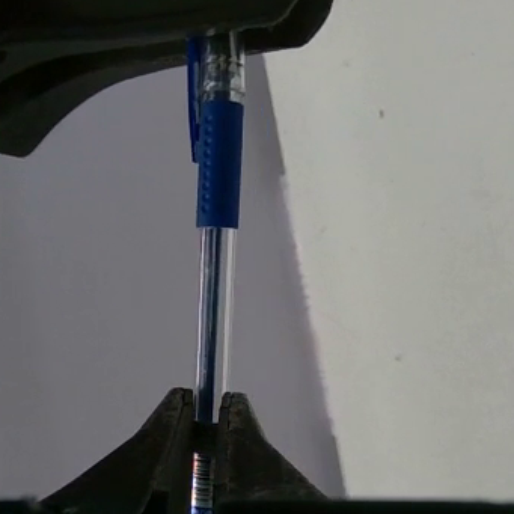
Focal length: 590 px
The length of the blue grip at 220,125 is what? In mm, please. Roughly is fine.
Approx. 28 mm.

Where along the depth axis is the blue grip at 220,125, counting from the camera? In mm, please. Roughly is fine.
Approx. 135 mm.

